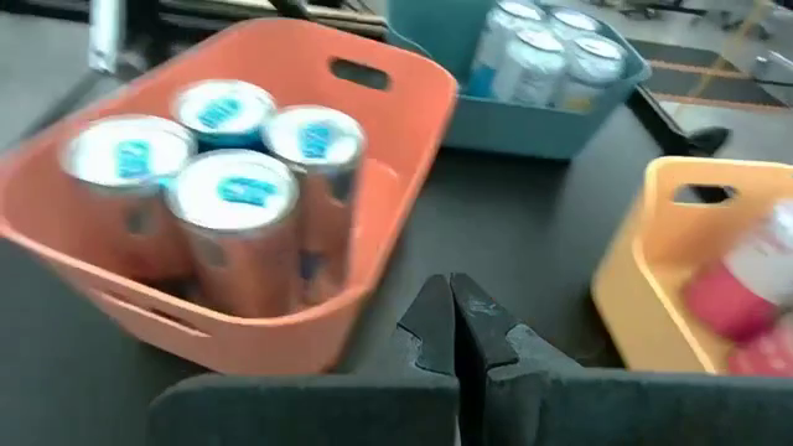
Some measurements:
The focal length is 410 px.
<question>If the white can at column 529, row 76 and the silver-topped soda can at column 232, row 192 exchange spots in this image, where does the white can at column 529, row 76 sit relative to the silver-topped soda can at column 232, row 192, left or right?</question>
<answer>left</answer>
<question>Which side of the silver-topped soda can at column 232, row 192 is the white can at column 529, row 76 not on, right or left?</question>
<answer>left</answer>
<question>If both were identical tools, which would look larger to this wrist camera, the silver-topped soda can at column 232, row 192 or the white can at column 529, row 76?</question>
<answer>the silver-topped soda can</answer>
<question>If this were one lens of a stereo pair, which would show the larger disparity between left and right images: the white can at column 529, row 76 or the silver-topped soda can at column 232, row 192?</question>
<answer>the silver-topped soda can</answer>
